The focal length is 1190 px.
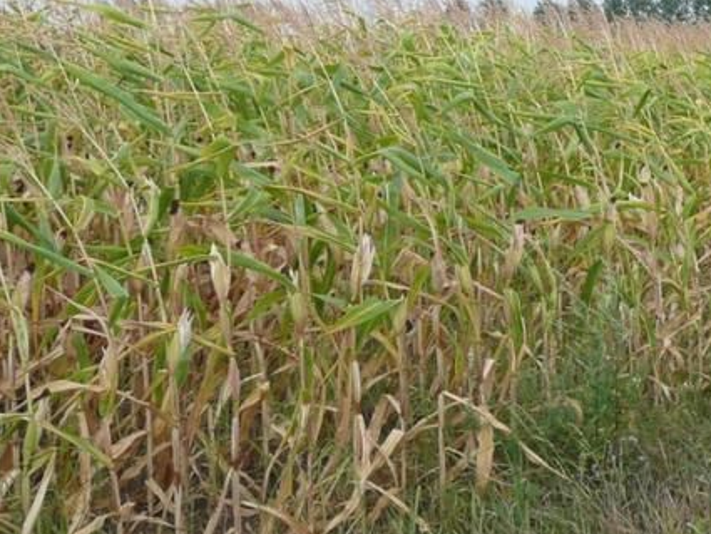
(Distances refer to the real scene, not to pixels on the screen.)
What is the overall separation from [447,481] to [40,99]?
1810 millimetres

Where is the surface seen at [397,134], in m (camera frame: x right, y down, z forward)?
(0.14, -0.44, 3.99)

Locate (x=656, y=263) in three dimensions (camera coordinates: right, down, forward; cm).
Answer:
(115, -1, 448)

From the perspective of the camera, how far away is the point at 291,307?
3332mm

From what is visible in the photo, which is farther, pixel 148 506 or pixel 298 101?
pixel 298 101

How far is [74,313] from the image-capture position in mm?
3388

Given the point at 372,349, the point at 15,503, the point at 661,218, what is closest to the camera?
the point at 15,503

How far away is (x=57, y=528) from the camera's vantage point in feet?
10.2

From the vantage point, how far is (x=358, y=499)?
3145mm

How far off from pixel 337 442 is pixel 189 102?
1.33 metres

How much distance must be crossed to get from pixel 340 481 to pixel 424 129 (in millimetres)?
1274

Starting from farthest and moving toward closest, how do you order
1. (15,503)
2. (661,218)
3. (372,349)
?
1. (661,218)
2. (372,349)
3. (15,503)

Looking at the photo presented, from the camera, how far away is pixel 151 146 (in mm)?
3907

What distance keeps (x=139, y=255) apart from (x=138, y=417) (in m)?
0.47

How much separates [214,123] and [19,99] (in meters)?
0.80

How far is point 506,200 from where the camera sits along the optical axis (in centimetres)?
440

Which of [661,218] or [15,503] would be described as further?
[661,218]

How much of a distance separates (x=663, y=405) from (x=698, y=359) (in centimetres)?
47

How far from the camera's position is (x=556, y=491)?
11.5ft

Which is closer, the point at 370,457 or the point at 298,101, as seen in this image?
the point at 370,457

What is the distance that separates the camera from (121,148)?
3560mm

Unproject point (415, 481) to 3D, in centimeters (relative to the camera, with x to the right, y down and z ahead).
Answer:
(19, 64, 366)

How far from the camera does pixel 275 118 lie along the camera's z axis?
3.97 m
